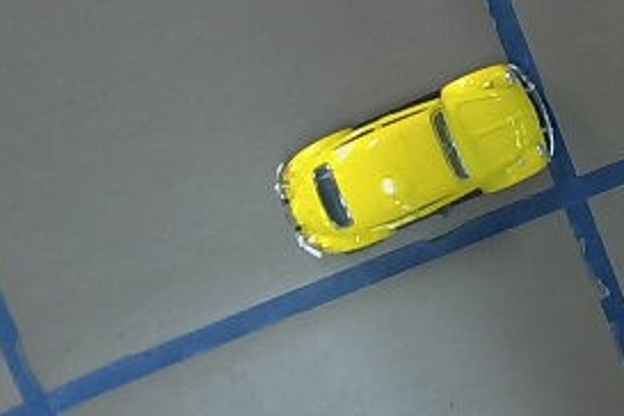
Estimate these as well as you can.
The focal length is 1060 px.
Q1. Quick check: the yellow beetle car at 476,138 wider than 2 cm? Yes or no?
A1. Yes.

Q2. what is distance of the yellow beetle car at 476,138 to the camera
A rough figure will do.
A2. 41 cm.

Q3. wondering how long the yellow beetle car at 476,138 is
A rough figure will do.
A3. 11 cm.

